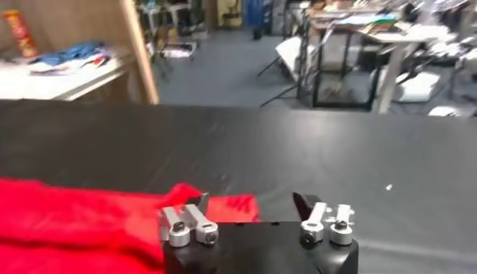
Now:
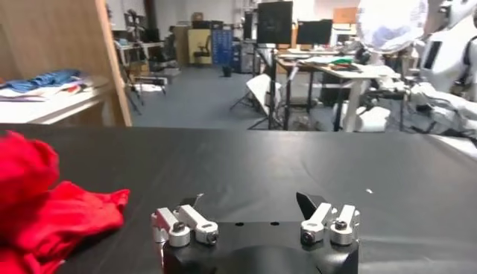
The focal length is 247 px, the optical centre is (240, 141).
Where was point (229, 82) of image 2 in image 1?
[258, 45]
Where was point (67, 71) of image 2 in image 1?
[92, 44]
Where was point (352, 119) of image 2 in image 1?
[391, 89]
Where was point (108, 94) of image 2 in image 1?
[131, 65]
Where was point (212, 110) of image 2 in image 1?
[239, 77]
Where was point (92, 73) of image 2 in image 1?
[116, 43]
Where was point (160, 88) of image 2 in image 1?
[188, 54]
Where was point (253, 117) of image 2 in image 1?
[281, 84]
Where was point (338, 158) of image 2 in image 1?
[360, 146]
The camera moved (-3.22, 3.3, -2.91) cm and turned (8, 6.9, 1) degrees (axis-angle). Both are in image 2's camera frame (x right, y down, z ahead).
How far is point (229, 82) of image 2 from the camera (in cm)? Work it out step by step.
Match in image 1: (258, 45)
Lens distortion: small
Corrected for the turn = (258, 45) rotated by (-8, -6.9, -1) degrees = (227, 83)
Shift in x = 227 − 229 = -2 px, too small to triangulate
Estimated depth ≈ 509.2 cm
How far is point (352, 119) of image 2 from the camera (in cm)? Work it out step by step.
Match in image 1: (391, 89)
Lens distortion: small
Corrected for the turn = (391, 89) rotated by (-8, -6.9, -1) degrees = (350, 124)
Shift in y = 124 − 119 = 5 px, too small to triangulate
Estimated depth ≈ 160.6 cm
